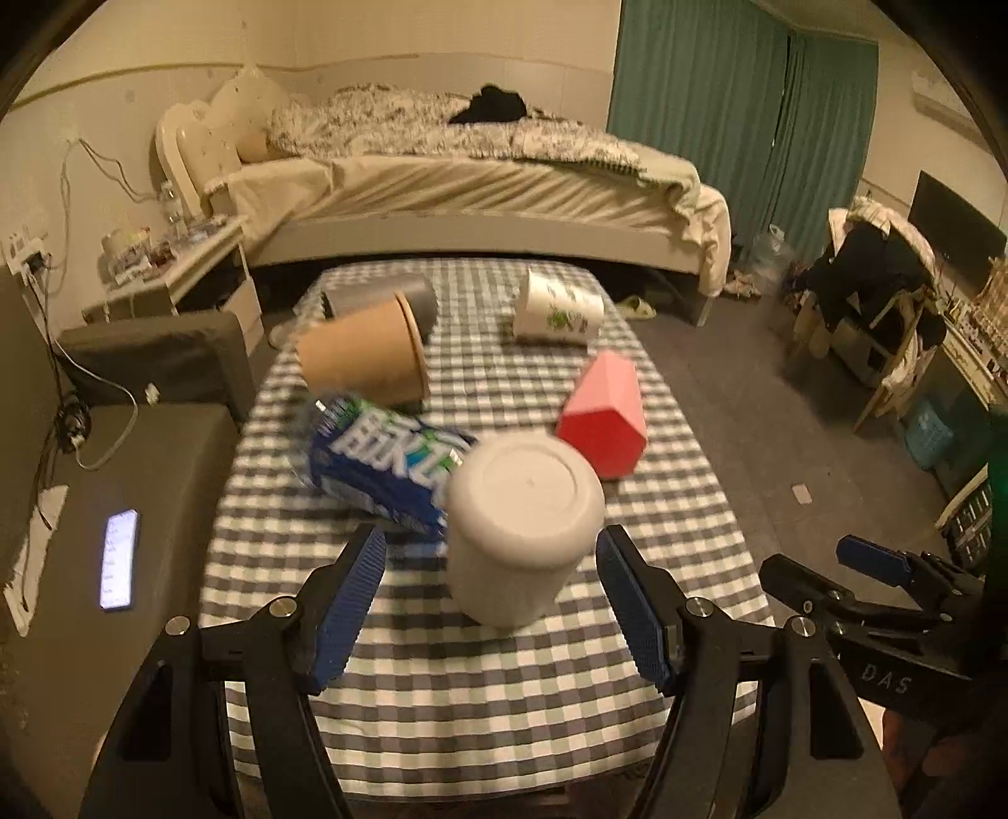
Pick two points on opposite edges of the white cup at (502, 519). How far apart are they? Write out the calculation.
Actual size ≈ 6.3 cm
Endpoints: (450, 480), (573, 571)
Size in the image = √((573 − 450)² + (571 − 480)²) = 153 px
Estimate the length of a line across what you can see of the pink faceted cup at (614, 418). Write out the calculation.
Actual size ≈ 5.7 cm
Endpoints: (570, 397), (646, 433)
Size in the image = √((646 − 570)² + (433 − 397)²) = 84 px
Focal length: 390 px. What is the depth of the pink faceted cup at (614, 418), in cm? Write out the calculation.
Depth = focal length × actual size / size in the image = 390 × 5.7 / 84 = 26.5 cm
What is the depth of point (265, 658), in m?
0.06
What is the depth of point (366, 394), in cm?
26.7
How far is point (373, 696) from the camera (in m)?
0.17
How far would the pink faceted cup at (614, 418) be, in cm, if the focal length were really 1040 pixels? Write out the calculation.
Depth = focal length × actual size / size in the image = 1040 × 5.7 / 84 = 70.6 cm
